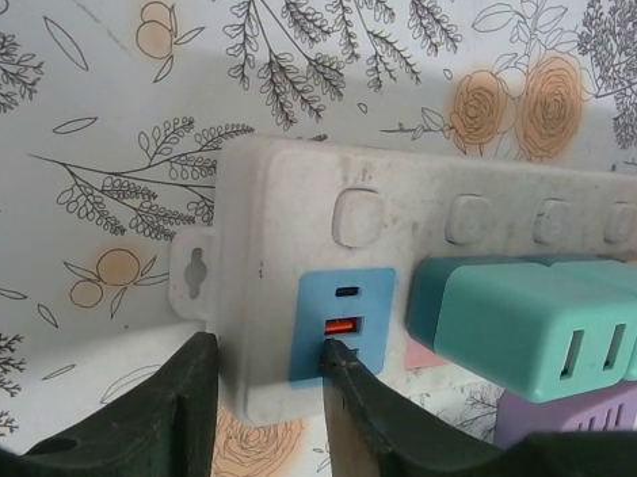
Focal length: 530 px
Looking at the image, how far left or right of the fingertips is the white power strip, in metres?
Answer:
0.003m to the right.
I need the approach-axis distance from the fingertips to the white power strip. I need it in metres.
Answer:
0.013m.
